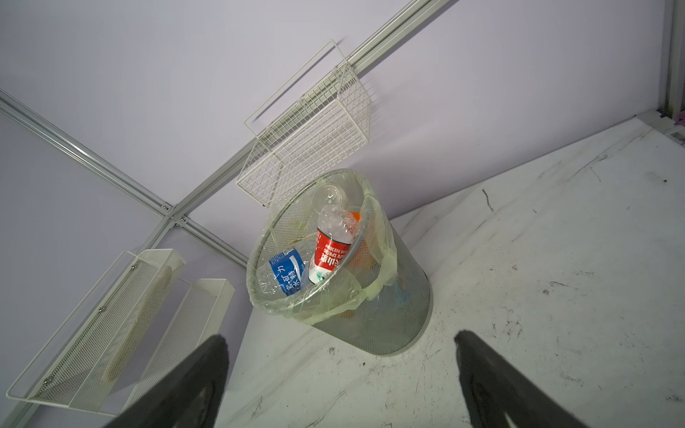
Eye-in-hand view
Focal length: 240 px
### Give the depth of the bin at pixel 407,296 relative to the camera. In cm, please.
about 41.9 centimeters

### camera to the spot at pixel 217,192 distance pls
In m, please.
about 0.744 meters

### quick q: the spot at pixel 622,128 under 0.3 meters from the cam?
no

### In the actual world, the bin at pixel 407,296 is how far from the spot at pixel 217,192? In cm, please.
about 62.1 centimeters

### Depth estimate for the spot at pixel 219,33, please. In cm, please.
about 44.9 centimeters

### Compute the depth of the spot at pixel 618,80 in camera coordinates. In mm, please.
about 437 millimeters

